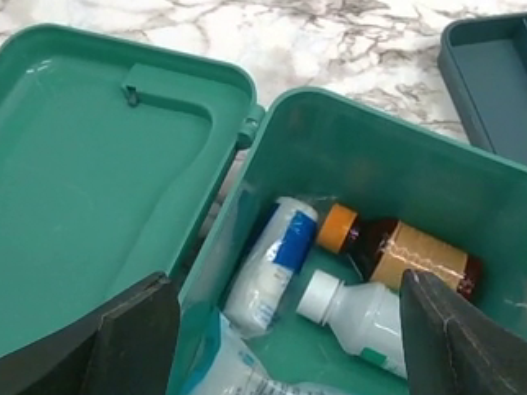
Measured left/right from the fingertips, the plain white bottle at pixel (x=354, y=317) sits 2.8 centimeters to the right.
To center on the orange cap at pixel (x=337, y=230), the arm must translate right.
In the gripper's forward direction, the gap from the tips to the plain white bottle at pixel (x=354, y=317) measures 10.5 centimeters.
